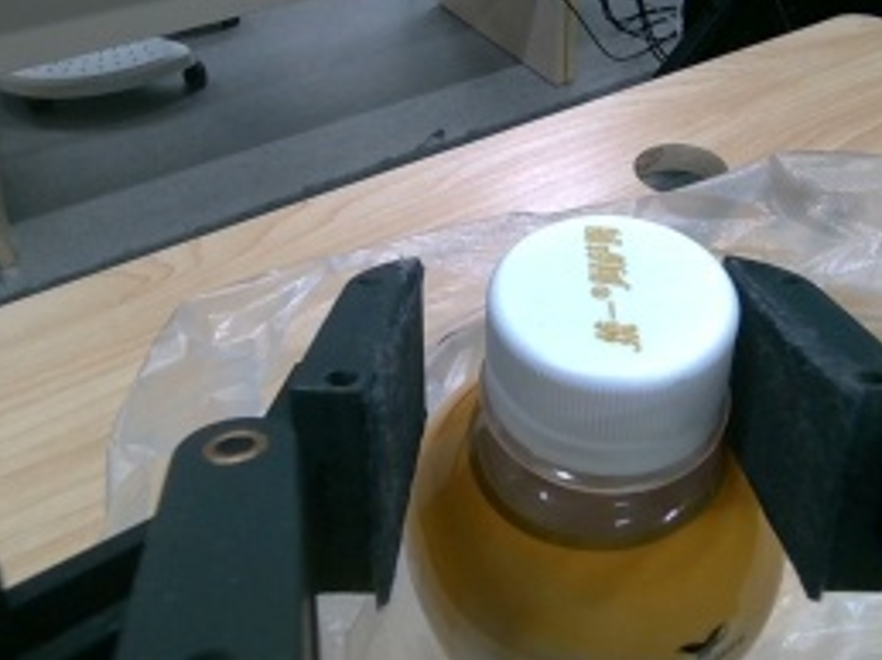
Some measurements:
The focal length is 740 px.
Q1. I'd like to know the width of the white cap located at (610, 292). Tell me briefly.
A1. I'd put it at 26 mm.

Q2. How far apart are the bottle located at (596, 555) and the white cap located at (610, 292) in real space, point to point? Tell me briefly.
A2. About 29 mm apart.

